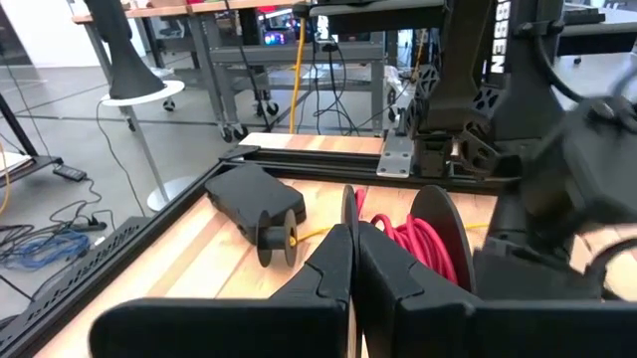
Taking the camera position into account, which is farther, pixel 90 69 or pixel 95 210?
pixel 90 69

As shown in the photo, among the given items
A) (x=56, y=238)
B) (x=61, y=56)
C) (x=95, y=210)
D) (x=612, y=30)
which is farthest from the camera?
(x=61, y=56)

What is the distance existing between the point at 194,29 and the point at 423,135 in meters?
2.260

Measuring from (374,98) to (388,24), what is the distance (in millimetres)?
1314

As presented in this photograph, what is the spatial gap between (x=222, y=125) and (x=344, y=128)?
1008 mm

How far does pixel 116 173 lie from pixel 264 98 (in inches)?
54.48

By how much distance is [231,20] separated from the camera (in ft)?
7.836

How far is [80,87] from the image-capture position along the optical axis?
13.580 ft

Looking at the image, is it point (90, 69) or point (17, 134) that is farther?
point (90, 69)

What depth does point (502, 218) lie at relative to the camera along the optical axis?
0.789ft

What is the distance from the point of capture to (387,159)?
538 mm

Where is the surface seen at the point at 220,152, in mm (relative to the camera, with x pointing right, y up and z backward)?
(-760, 223, -2435)

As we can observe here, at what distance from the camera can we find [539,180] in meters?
0.199

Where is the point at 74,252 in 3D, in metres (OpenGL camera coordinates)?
(-1.223, -0.347, -1.579)

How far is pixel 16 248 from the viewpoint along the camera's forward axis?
164.8cm

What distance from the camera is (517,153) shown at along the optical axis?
0.781ft

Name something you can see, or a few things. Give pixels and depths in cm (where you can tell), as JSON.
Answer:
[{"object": "small black reel", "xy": [274, 237], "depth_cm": 37.2}, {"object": "black spool", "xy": [445, 221]}]

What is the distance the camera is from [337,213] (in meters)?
0.467
